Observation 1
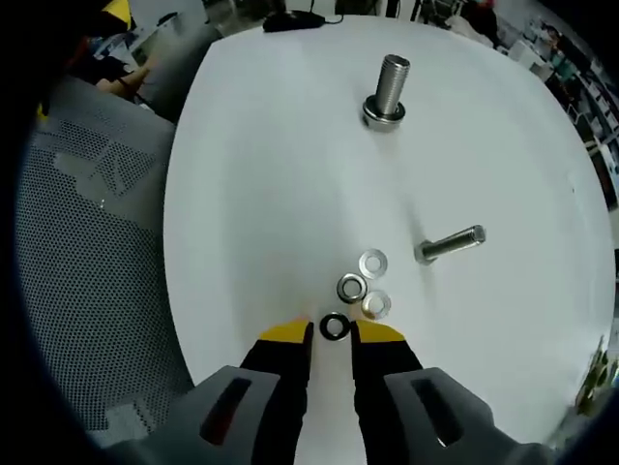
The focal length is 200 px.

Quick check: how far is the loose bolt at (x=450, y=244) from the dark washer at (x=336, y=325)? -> Looks like 3 inches.
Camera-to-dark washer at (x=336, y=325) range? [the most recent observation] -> Looks like 5 inches.
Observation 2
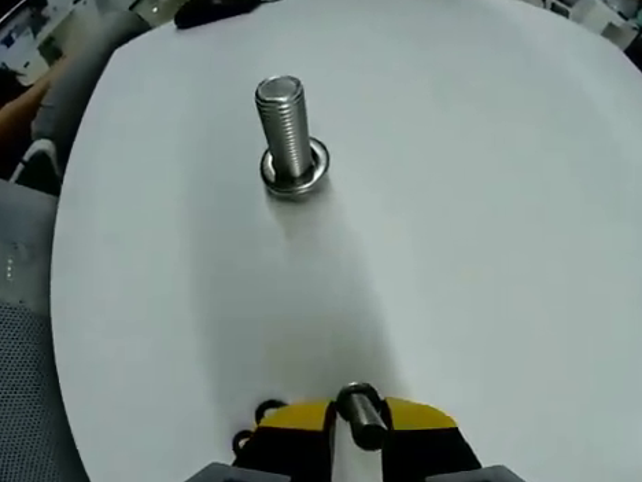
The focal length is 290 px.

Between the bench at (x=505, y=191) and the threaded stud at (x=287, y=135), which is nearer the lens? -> The threaded stud is closer to the camera.
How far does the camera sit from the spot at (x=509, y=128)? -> Somewhere near 7 inches.
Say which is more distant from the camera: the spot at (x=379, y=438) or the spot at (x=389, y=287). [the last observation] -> The spot at (x=389, y=287), I'd say.
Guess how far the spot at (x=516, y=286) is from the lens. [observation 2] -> Depth: 5 inches.
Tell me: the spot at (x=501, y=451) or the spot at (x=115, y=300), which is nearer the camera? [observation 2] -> The spot at (x=501, y=451) sits closer.
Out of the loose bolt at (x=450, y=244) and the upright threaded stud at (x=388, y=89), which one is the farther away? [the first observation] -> I think the upright threaded stud.
